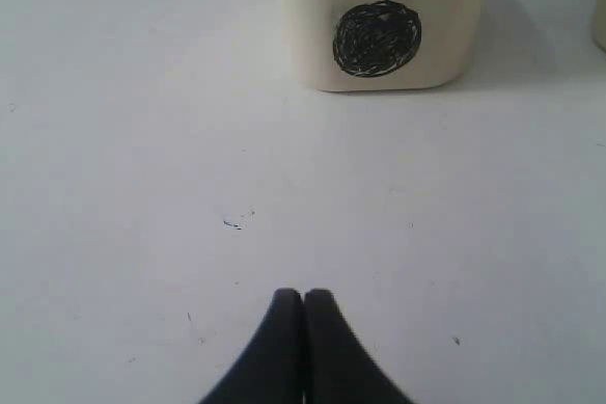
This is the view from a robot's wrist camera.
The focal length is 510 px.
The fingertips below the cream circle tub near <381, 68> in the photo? Yes.
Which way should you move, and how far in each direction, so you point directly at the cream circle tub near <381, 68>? Translate 6.2 cm right and 2.3 cm up.
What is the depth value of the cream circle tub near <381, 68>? Approximately 38.1 cm.
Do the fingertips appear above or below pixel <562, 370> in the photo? In the photo, the fingertips are above pixel <562, 370>.
